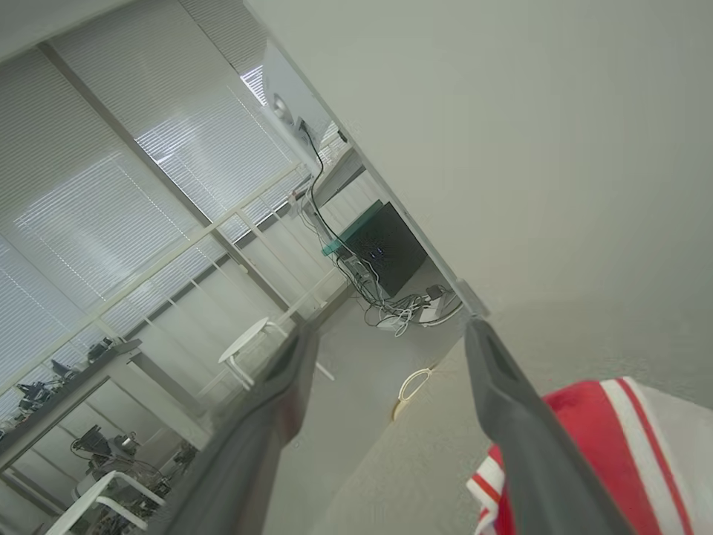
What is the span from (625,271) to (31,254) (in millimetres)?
3173

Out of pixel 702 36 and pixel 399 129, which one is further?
pixel 399 129

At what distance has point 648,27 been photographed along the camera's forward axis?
446 mm

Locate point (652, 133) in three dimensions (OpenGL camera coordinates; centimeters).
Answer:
(43.1, 19.7, -50.8)

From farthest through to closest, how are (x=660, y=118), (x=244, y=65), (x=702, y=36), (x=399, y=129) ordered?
(x=244, y=65) > (x=399, y=129) > (x=660, y=118) > (x=702, y=36)

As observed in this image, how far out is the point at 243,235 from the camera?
289.3 cm

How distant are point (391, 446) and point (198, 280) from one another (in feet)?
8.797

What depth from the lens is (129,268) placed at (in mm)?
2792

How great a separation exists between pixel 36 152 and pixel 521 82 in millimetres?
3159

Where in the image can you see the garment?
(653, 446)

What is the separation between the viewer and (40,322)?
7.912 feet

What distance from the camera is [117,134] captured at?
2.747 m

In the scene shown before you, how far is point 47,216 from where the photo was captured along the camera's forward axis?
8.426 ft

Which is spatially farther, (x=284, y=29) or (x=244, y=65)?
(x=244, y=65)

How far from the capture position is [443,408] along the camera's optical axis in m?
0.467

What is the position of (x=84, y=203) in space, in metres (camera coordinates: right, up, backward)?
(-1.905, 0.445, -2.719)

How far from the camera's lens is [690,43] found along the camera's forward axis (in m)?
0.422

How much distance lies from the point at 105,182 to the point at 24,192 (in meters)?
0.466
